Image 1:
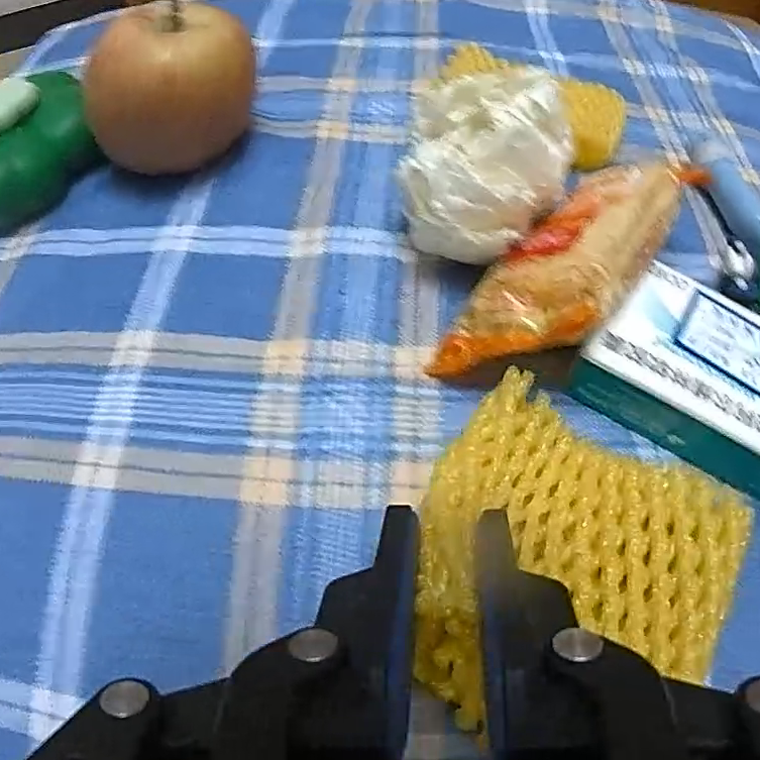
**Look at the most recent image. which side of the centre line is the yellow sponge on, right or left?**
right

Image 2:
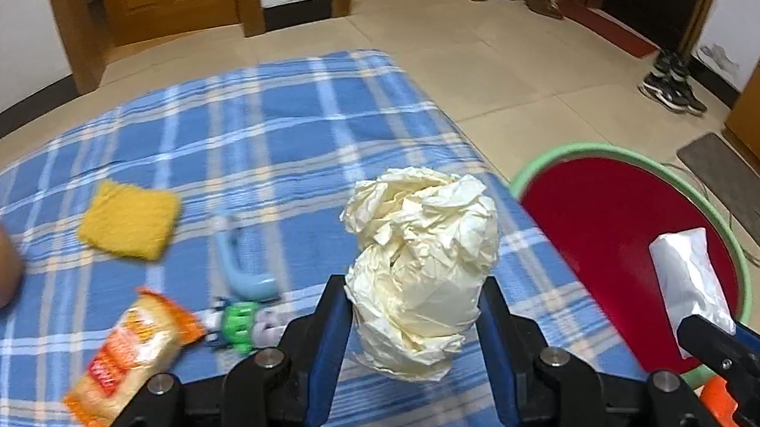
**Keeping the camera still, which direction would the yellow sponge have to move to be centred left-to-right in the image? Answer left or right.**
right

